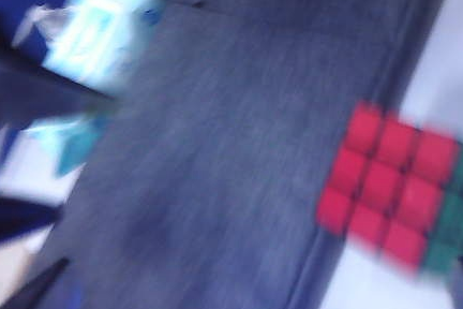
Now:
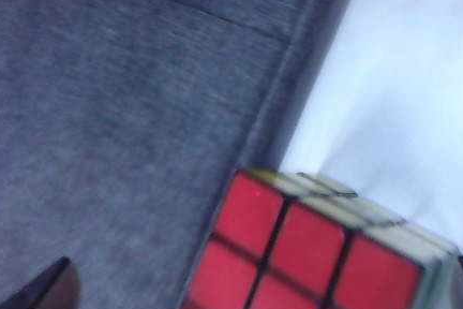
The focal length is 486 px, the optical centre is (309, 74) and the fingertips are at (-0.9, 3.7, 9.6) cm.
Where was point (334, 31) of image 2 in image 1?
[427, 42]
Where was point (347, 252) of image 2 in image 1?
[418, 143]
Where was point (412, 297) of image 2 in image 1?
[457, 161]
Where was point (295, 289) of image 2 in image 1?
[387, 166]
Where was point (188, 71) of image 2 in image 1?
[329, 73]
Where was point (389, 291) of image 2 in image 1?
[442, 159]
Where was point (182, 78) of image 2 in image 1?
[326, 78]
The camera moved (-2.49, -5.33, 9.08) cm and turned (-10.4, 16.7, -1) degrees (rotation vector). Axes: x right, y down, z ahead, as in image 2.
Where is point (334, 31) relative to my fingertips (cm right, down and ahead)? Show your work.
Match in image 1: (427, 42)
Lens distortion: small
Without the rotation = (427, 42) rotated by (10.4, -16.7, 1) degrees = (285, -46)
Disparity in y = -46 − 31 = -77 px
Pixels from centre = -46 − 74 = -120 px
Depth = (focal length × move down − pixels from centre × move ahead) / disparity = (486 × (-5.33) − (-120) × 9.08) / (-77) = (-2590.38 − (-1089.6)) / (-77) = -1500.78 / (-77) = 19.5 cm
Right of the camera = (x − centre x) × depth / focal length = (334 − 309) × 19.5 / 486 = 1.0 cm
Down from the camera = (y − centre y) × depth / focal length = (31 − 74) × 19.5 / 486 = -1.7 cm
From the fingertips = (right, down, depth) − fingertips = (1.0, -1.7, 19.5) − (-0.9, 3.7, 9.6) = (1.9, -5.4, 9.9) cm
If I closed now, would that point be between the fingertips? no
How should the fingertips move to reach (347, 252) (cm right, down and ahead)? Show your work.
Match in image 1: (418, 143)
Lens distortion: small
Without the rotation = (418, 143) rotated by (10.4, -16.7, 1) degrees = (273, 54)
Disparity in y = 54 − 252 = -198 px
Pixels from centre = 54 − 74 = -20 px
Depth = (focal length × move down − pixels from centre × move ahead) / disparity = (486 × (-5.33) − (-20) × 9.08) / (-198) = (-2590.38 − (-181.6)) / (-198) = -2408.78 / (-198) = 12.2 cm
Right of the camera = (x − centre x) × depth / focal length = (347 − 309) × 12.2 / 486 = 1.0 cm
Down from the camera = (y − centre y) × depth / focal length = (252 − 74) × 12.2 / 486 = 4.5 cm
From the fingertips = (right, down, depth) − fingertips = (1.0, 4.5, 12.2) − (-0.9, 3.7, 9.6) = (1.9, 0.8, 2.6) cm
If I closed now, would that point be between the fingertips? no
